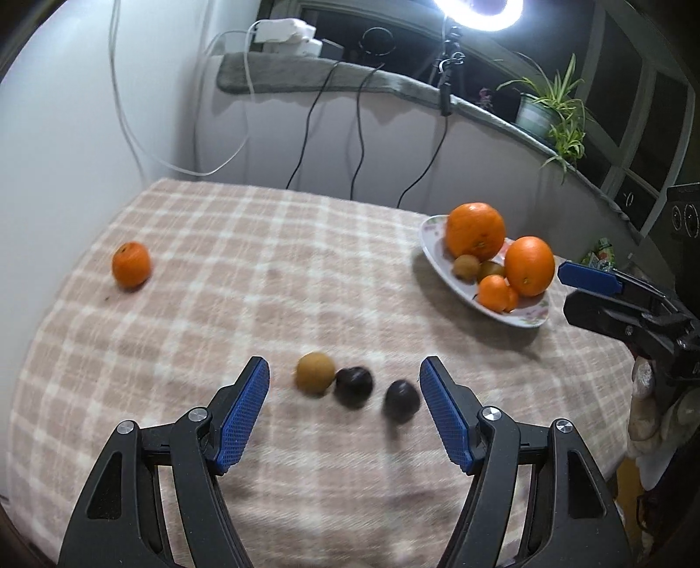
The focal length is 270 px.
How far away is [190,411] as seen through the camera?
0.074m

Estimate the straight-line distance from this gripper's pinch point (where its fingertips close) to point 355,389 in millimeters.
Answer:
32

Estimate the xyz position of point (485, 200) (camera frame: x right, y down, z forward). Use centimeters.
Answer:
(33.0, -21.3, 54.8)

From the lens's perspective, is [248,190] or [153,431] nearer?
[153,431]

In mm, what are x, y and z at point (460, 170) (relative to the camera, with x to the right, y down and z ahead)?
(246, -258, 498)

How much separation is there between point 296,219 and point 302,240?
1.54 inches

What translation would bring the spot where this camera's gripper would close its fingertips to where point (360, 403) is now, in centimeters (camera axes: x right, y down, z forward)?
(1.0, 3.7, 3.2)

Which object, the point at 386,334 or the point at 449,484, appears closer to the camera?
the point at 449,484

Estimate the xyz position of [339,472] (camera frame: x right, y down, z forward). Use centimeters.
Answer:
(-0.3, 10.2, 12.7)

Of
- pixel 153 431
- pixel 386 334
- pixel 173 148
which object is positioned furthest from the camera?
pixel 173 148

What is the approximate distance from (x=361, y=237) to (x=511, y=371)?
8.28 inches

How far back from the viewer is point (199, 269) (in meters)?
0.211

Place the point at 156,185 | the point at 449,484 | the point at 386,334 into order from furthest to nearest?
the point at 156,185 > the point at 386,334 > the point at 449,484

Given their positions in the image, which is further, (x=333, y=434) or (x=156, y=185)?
(x=156, y=185)

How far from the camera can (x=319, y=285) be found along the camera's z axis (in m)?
0.231

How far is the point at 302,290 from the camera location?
0.730 ft

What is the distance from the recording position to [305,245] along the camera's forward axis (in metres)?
0.263

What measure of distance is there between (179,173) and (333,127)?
29.9 centimetres

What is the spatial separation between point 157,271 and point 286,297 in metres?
0.124

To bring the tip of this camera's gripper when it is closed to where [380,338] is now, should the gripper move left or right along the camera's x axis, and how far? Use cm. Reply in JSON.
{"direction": "right", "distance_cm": 2.8}

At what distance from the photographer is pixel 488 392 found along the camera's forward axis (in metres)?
0.184

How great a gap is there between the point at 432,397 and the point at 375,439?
6.8 cm

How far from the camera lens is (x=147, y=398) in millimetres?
124

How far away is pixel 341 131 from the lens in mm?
438

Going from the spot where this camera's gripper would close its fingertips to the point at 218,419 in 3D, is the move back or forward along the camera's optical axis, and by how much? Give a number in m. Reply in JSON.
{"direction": "back", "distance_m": 0.058}

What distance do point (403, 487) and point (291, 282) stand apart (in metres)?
0.178

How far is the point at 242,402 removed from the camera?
0.279ft
